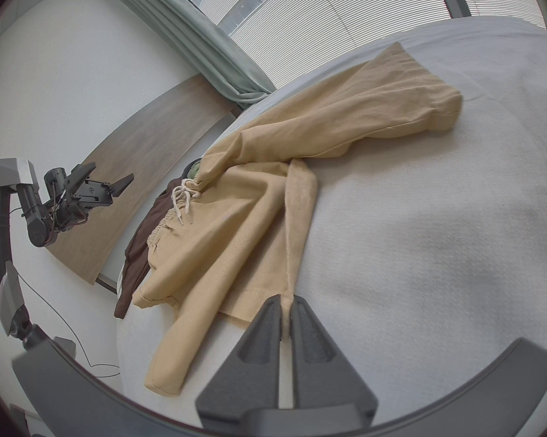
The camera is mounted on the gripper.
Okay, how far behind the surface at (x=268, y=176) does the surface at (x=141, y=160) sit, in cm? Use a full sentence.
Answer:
The depth gap between the surface at (x=268, y=176) and the farther surface at (x=141, y=160) is 59.3 centimetres.
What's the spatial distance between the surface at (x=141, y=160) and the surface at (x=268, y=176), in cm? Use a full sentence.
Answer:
The distance of the surface at (x=141, y=160) from the surface at (x=268, y=176) is about 95.4 centimetres.
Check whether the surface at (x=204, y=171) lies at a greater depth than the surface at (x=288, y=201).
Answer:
yes
